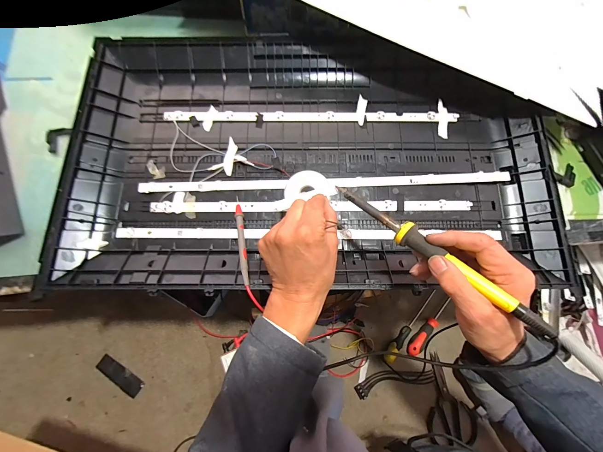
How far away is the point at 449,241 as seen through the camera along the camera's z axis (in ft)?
0.856

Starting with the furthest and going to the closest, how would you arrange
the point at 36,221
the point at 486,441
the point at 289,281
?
the point at 486,441 → the point at 36,221 → the point at 289,281

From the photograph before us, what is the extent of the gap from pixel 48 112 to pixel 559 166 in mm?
898

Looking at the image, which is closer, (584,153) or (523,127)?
(523,127)

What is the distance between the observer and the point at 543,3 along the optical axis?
0.529 m

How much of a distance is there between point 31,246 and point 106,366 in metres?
0.352

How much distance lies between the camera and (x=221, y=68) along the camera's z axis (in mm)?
464

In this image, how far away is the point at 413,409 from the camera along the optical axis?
2.020 ft

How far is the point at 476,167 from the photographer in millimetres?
435

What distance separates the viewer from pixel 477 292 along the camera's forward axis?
9.67 inches

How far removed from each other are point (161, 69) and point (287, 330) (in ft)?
1.574

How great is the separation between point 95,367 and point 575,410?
799mm

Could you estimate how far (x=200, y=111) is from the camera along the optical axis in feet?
1.496

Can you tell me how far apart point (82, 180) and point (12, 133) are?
0.165 meters

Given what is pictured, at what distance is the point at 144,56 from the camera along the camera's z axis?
0.461m

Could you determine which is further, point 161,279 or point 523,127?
point 523,127

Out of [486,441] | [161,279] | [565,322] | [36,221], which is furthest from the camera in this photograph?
[565,322]

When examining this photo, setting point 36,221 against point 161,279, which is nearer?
point 161,279

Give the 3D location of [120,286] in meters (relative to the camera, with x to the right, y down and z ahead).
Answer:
(-0.237, 0.079, 0.350)

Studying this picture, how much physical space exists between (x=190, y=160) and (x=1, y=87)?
1.205 feet

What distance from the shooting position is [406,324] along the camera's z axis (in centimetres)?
66.5

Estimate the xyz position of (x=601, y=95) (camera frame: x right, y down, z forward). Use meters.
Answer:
(0.489, -0.213, 0.437)

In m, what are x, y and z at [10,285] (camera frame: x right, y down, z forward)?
(-0.417, 0.086, 0.383)
